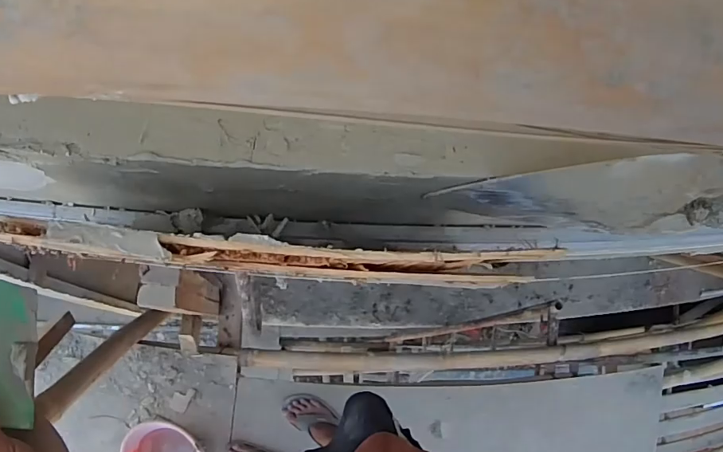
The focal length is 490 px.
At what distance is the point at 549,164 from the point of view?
0.167 meters

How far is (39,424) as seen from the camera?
30.0cm

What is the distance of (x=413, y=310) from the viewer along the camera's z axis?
246.8cm

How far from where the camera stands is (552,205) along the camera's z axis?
20.1 cm

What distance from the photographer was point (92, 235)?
0.422 feet

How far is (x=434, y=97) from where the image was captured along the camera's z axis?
17.9cm

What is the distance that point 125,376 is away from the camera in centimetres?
131.0

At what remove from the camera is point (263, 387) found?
4.529 ft
